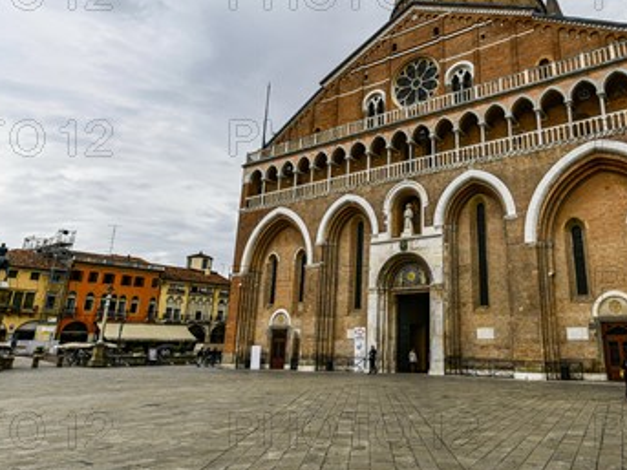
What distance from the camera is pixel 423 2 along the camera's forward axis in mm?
24787

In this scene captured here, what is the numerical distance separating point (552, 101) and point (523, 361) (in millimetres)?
10431

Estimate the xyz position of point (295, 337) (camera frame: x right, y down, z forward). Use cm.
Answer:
(-69, 512, 2583)

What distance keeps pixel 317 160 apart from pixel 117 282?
30.9 m

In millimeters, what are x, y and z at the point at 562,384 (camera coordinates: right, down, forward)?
(7761, 4686, 14256)

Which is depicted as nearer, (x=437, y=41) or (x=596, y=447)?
(x=596, y=447)

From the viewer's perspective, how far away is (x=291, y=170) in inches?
1122

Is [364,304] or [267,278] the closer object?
[364,304]

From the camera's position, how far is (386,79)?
84.8 ft

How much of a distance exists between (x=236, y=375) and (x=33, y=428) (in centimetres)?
1291

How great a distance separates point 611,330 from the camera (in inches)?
605

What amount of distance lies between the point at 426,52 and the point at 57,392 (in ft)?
69.0

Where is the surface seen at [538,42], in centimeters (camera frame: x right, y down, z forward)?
(1017, -872, 1961)

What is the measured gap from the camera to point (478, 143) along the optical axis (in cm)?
2047

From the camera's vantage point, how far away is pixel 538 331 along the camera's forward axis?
16365 millimetres

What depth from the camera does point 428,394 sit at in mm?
12598

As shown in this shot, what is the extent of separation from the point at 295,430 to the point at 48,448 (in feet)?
10.2

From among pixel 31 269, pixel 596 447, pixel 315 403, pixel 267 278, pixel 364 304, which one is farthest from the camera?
pixel 31 269

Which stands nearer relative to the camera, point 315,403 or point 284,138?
point 315,403

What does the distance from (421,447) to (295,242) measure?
21215mm

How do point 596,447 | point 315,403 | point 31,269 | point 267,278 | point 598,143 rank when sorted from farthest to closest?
point 31,269, point 267,278, point 598,143, point 315,403, point 596,447

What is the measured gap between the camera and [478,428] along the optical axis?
7.59 m

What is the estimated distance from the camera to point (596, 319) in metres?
15.6
